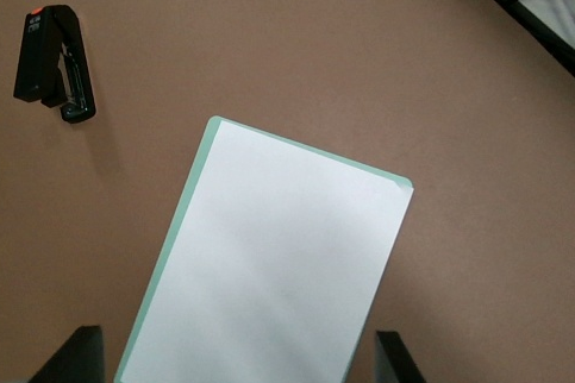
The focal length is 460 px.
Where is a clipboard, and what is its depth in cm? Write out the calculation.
Position in the image: (248, 328)
Edge pixels: (160, 257), (361, 329)
Apparent size = √((361 − 160)² + (329 − 257)²) = 214 px
Real size ≈ 21.8 cm
Depth = focal length × real size / apparent size = 460 × 21.8 / 214 = 46.9 cm
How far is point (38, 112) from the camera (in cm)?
54.7
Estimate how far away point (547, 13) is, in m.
0.444
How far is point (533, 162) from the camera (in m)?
0.423
